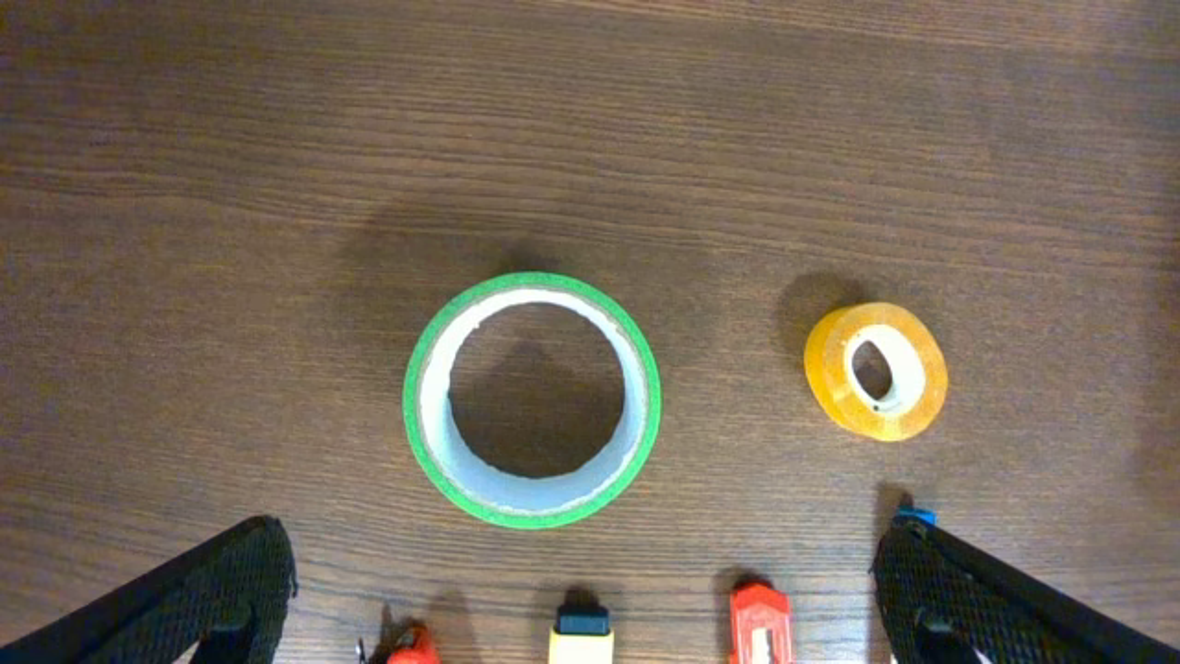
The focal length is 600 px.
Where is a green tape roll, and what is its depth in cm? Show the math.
Position in the image: (513, 500)
Edges: (404, 401), (660, 401)
Size in the image = 660 − 404 = 256 px
Real size ≈ 8.9 cm
Distance from the camera = focal length × real size ÷ size in the image = 600 × 8.9 ÷ 256 = 20.9 cm
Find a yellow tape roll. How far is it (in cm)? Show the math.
Position in the image: (891, 417)
Edges: (845, 308), (909, 436)
Size in the image = √((909 − 845)² + (436 − 308)²) = 143 px
Real size ≈ 6.0 cm
Distance from the camera = focal length × real size ÷ size in the image = 600 × 6.0 ÷ 143 = 25.2 cm
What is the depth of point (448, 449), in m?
0.226
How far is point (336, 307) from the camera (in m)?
0.256
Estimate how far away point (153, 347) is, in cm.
25.2
